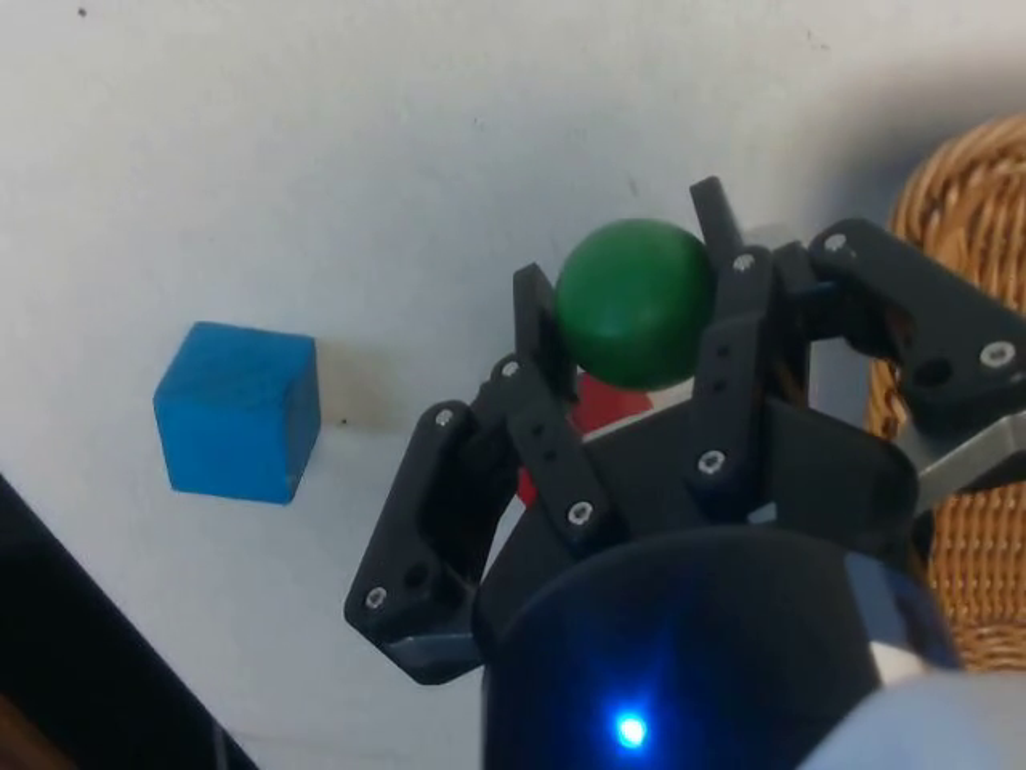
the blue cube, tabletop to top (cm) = 5.1
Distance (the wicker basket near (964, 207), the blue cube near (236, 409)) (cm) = 25.8
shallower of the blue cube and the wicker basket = wicker basket
